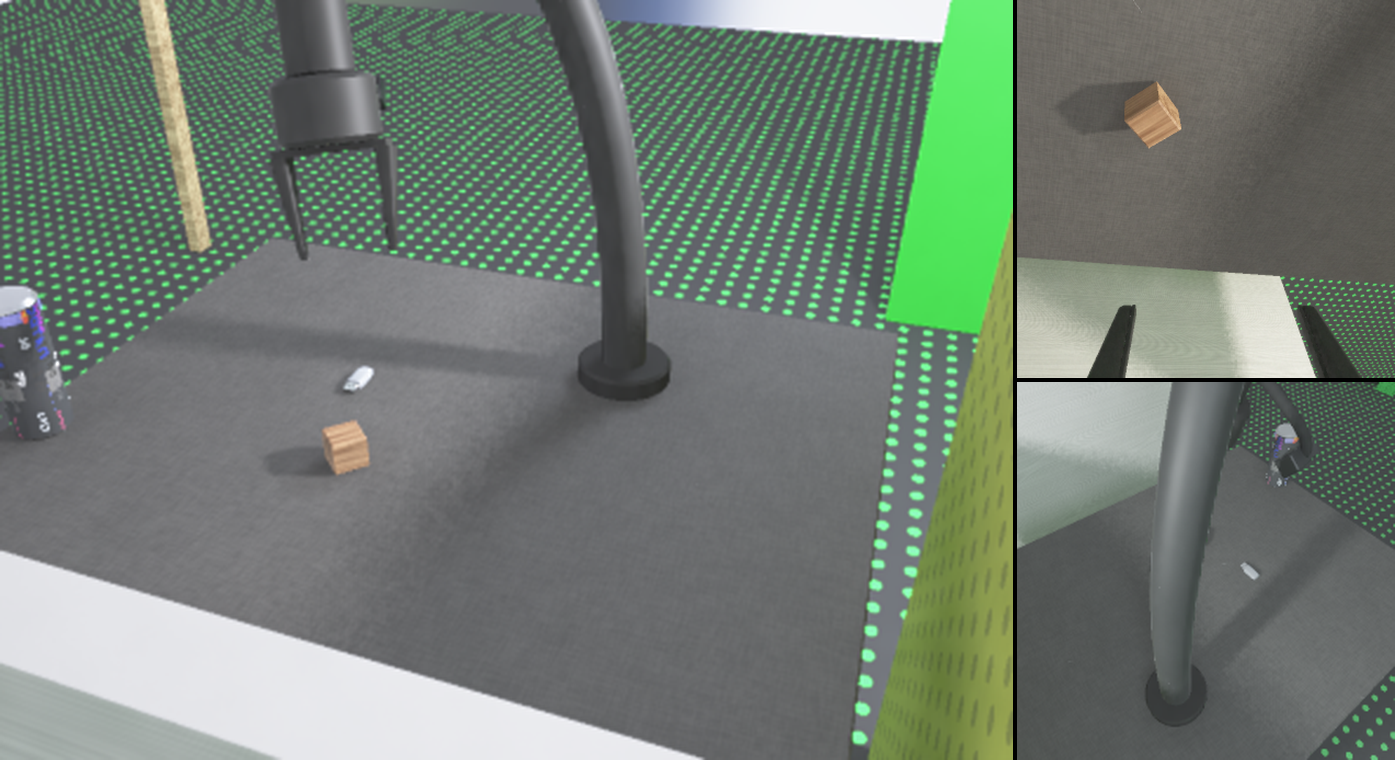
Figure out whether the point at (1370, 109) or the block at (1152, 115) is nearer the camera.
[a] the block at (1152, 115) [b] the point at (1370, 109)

a

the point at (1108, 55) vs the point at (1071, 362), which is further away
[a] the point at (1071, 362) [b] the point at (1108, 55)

a

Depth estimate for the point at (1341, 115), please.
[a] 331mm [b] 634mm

a

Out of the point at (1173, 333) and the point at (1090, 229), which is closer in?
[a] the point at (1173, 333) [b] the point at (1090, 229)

b

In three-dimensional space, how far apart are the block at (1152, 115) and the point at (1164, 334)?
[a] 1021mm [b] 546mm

b

